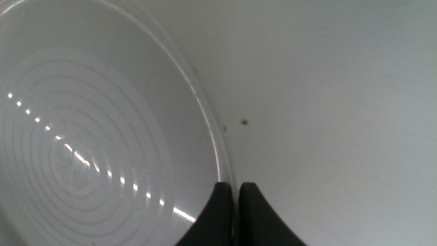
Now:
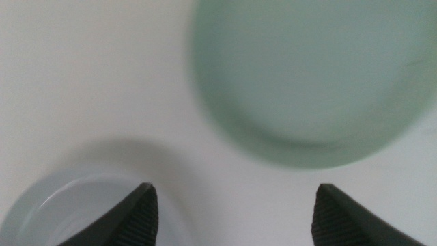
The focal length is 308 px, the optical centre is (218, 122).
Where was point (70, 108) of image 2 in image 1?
out of view
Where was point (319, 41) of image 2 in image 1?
out of view
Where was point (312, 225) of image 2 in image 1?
on the gripper
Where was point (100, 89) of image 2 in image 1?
out of view
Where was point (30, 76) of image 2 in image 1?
out of view
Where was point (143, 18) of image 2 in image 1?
out of view
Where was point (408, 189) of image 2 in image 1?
out of view
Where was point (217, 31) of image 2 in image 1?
out of view
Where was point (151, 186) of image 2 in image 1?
on the gripper
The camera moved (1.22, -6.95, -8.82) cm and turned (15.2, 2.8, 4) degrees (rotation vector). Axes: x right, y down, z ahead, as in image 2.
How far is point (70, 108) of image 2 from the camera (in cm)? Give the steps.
In image 1: out of view, so can't triangulate
Estimated depth ≈ 27.9 cm
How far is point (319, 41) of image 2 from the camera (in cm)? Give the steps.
In image 1: out of view, so can't triangulate
Estimated depth ≈ 24.2 cm
